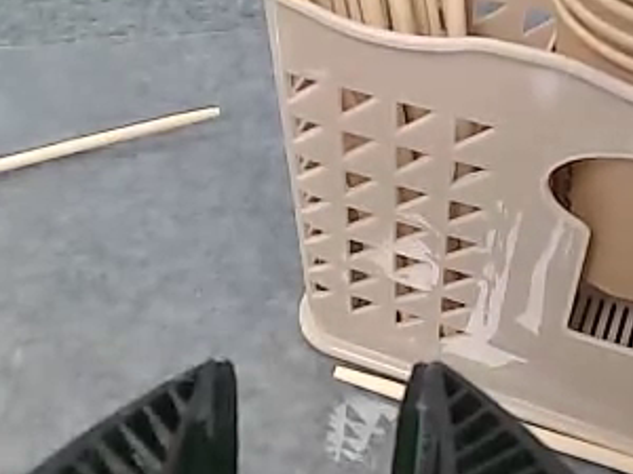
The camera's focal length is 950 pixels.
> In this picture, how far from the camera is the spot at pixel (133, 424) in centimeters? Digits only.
11.5
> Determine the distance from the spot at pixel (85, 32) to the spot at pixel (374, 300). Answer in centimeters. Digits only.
23.8
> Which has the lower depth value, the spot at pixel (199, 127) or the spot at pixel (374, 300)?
spot at pixel (374, 300)
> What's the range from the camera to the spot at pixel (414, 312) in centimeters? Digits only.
30.7
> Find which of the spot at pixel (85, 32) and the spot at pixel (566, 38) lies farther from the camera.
spot at pixel (85, 32)
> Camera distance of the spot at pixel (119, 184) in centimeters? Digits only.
40.3
